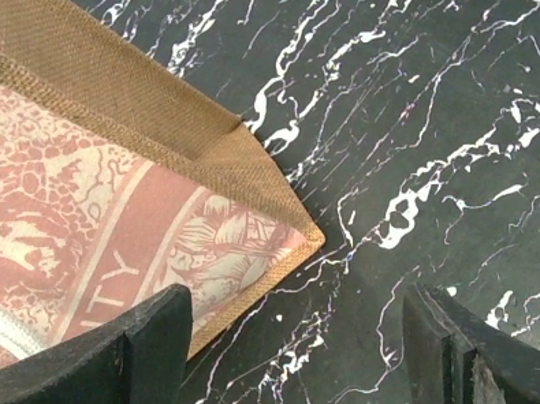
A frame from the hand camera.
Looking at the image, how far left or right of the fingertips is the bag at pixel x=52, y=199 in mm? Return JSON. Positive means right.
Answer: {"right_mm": -120}
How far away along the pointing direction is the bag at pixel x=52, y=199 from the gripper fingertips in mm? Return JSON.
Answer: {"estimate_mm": 93}
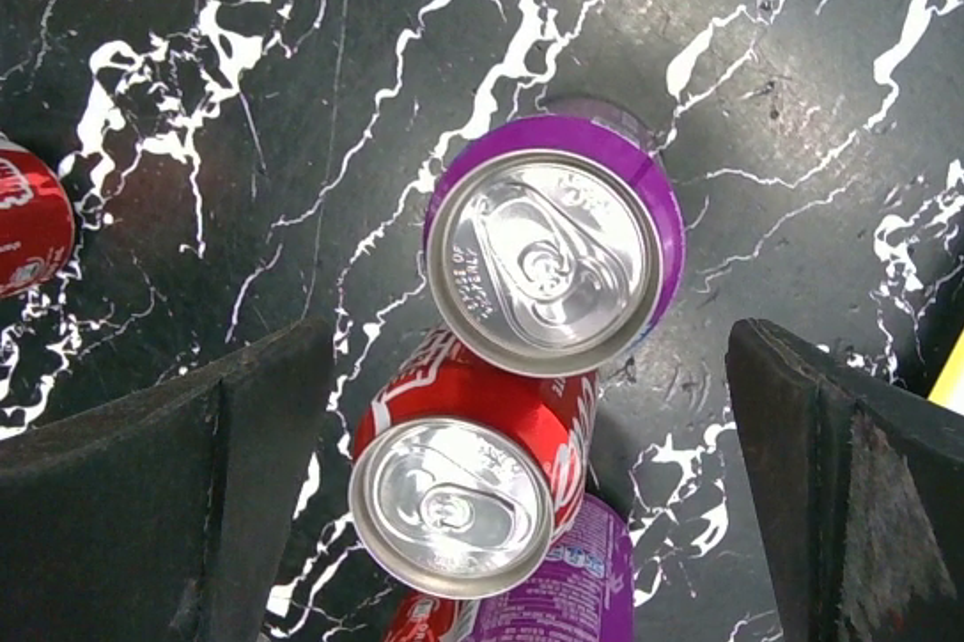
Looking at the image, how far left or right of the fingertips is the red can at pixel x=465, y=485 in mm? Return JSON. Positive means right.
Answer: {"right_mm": -18}
